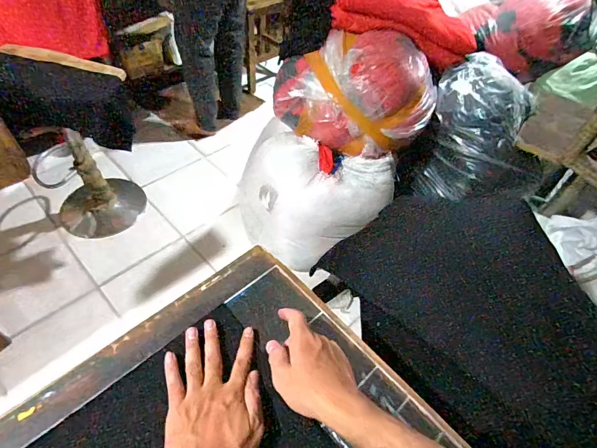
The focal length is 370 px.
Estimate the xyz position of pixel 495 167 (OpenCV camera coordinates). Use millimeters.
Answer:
(589, -169, 1115)

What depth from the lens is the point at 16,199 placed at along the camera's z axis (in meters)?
1.723

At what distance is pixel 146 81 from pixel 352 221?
1.627 meters

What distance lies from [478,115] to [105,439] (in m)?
1.153

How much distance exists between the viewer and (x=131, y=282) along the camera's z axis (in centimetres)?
160.2

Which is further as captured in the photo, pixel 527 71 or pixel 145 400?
pixel 527 71

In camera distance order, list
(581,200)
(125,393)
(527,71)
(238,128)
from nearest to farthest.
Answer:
(125,393) → (581,200) → (527,71) → (238,128)

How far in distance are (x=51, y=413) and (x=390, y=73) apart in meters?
1.011

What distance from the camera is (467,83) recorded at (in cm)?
115.7

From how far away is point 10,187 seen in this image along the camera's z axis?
1.725 metres

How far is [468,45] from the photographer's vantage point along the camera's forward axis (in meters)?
1.186

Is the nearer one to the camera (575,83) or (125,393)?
(125,393)

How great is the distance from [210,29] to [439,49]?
4.308ft

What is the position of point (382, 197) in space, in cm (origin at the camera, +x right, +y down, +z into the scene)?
(26.7, -8.6, 118.4)

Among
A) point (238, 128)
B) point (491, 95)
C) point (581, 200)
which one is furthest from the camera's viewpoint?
point (238, 128)

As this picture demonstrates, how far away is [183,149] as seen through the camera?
2131 mm

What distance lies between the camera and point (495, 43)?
5.222 feet

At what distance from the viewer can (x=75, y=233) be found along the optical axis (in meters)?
1.724

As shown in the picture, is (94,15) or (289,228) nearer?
(289,228)

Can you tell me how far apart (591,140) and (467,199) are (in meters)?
0.359

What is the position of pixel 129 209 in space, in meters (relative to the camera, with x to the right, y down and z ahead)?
(-0.822, -0.069, 1.789)

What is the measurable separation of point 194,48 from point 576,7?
5.701 feet

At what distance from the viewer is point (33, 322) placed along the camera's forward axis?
4.497ft
